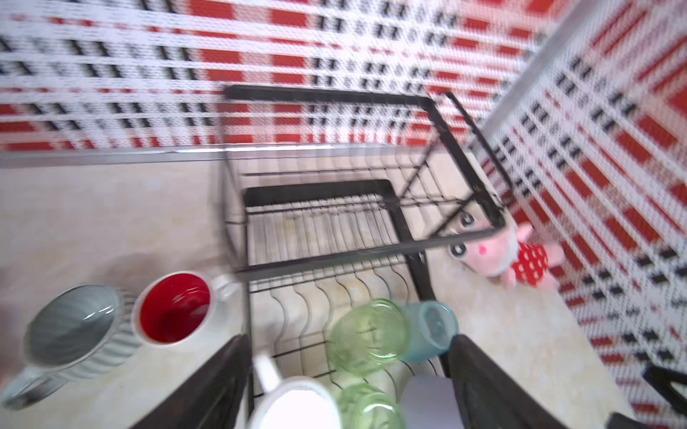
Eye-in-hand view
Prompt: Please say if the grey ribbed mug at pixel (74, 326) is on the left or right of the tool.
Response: That's left.

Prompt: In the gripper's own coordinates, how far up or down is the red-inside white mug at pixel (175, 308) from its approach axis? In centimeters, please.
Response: You'd move 17.9 cm down.

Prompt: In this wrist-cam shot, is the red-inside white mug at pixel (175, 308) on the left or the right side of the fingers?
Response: Left, that's it.

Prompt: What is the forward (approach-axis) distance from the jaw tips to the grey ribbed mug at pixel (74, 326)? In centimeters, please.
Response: The grey ribbed mug at pixel (74, 326): 14.5 cm.

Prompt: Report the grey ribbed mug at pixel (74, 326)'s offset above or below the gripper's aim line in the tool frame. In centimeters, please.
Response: Shift 16.7 cm down.

